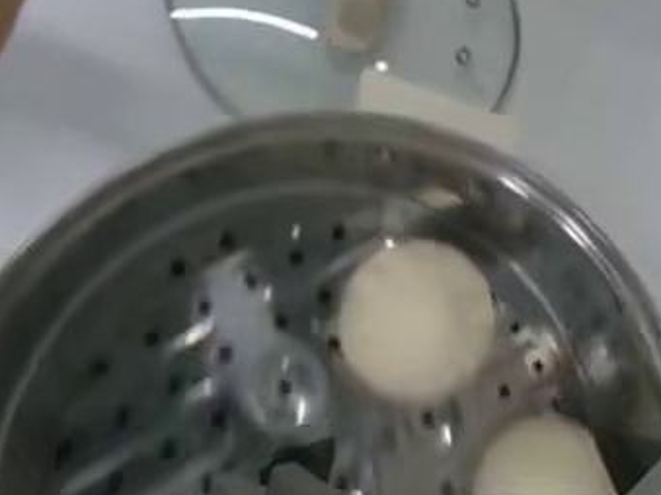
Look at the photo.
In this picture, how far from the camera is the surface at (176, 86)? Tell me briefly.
I'd estimate 20 inches.
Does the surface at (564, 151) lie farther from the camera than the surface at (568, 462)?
Yes.
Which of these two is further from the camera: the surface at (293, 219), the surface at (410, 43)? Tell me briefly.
The surface at (410, 43) is farther.
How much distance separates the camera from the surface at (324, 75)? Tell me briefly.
20 inches from the camera.
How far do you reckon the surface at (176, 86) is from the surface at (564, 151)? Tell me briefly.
~12 inches
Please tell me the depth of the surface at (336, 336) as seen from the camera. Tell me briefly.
Approximately 12 inches.
